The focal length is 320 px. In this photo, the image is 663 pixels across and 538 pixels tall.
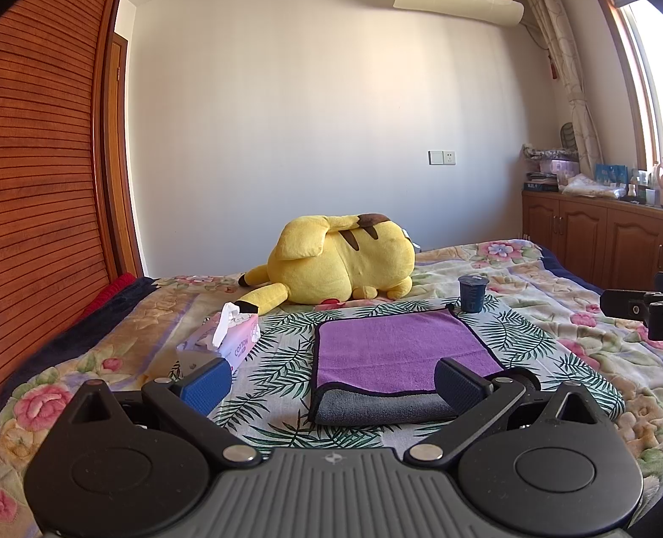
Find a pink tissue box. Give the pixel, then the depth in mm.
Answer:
(230, 339), 475 mm

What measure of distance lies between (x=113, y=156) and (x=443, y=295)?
189.3cm

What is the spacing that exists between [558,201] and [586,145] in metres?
0.427

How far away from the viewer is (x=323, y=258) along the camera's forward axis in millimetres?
778

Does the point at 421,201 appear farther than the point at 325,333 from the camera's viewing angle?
Yes

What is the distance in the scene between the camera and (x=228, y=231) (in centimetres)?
181.4

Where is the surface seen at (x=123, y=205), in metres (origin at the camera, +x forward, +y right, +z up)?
(1.595, -1.263, 0.404)

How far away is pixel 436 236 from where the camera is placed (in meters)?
1.854

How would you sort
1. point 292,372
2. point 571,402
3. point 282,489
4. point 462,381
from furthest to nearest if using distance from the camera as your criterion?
1. point 292,372
2. point 462,381
3. point 571,402
4. point 282,489

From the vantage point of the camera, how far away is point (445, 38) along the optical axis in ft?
5.005

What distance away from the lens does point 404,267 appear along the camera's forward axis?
0.804 m

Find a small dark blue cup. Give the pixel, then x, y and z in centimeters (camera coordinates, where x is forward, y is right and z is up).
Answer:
(473,294), at (60.9, 29.5, -5.0)

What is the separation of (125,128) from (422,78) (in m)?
1.868

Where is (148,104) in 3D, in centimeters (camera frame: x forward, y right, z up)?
(156.8, -116.6, 106.8)

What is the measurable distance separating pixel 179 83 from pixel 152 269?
121.9cm

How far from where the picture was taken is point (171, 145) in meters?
1.651

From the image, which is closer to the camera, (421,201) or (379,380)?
(379,380)

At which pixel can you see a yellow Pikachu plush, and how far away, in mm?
(337,261), 790 mm

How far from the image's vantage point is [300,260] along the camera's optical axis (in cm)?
76.2

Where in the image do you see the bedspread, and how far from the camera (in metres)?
[585, 320], 0.539 metres

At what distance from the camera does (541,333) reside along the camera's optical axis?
1.612 ft

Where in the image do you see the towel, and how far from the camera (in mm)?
(396, 348), 506 mm
